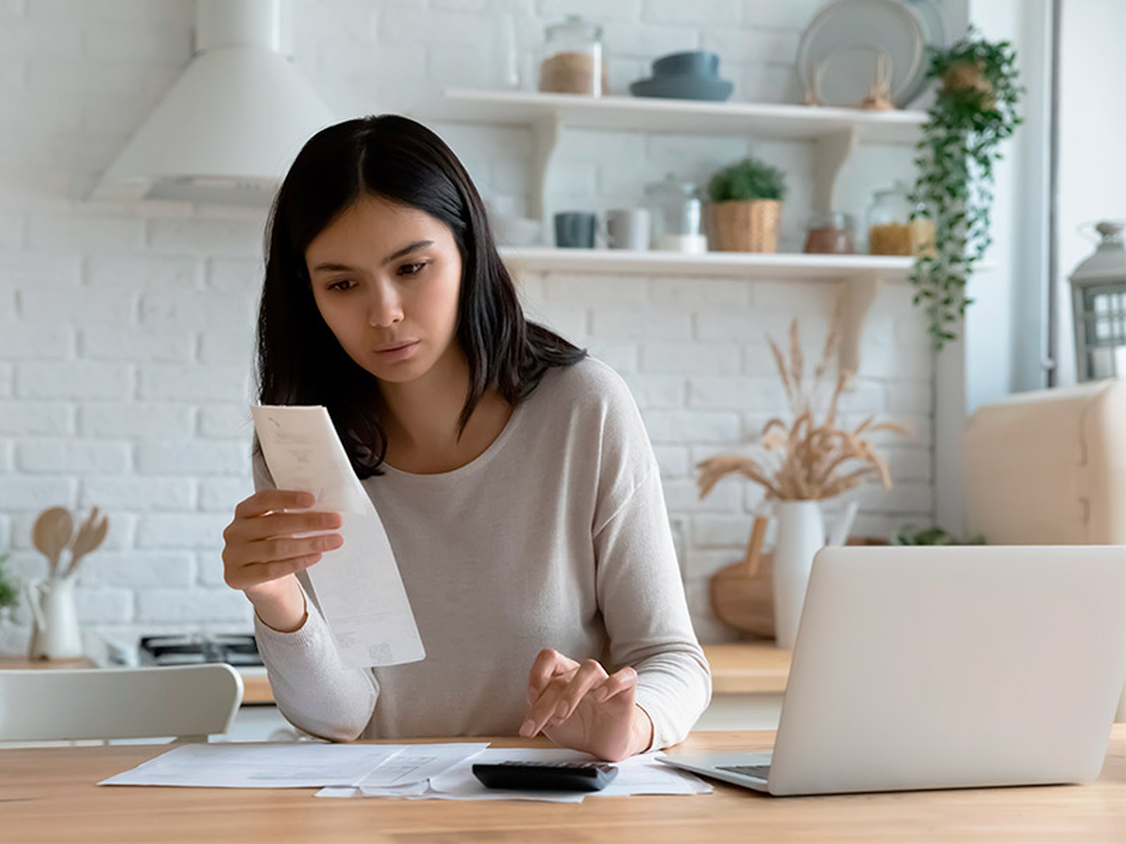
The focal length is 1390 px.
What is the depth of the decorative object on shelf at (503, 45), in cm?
317.4
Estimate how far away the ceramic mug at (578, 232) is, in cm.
310.7
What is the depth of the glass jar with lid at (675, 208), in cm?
315.4
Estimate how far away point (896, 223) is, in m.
3.262
